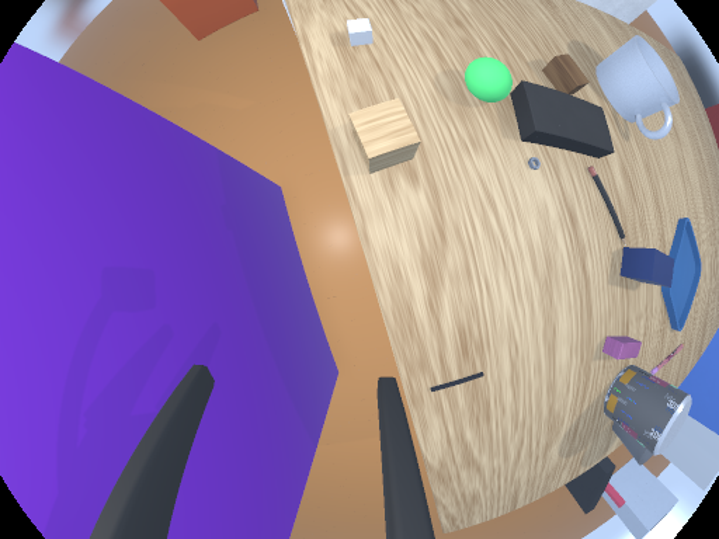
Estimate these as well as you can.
Of the two, the pencil near x=607, y=202 and the box near x=561, y=121, the one nearest the camera is the box.
In this image, the depth of the surface at x=183, y=256 is roughly 31.5 cm.
The distance between the camera and the ball near x=487, y=79 comes out to 13.6 cm.
The distance from the surface at x=183, y=256 to the box near x=561, y=121 is 46.9 cm.
